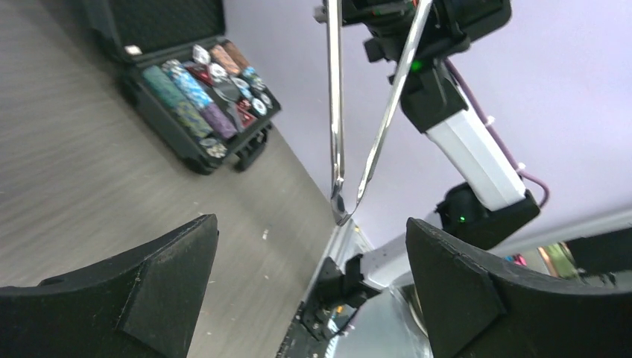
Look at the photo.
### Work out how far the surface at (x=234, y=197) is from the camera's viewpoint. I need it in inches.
About 25.2in

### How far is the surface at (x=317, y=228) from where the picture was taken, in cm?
About 82.7cm

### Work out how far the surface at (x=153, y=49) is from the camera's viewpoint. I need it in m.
About 0.553m

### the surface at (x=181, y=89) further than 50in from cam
No

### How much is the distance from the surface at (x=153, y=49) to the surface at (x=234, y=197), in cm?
About 29.8cm

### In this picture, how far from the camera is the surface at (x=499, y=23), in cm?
About 29.2cm

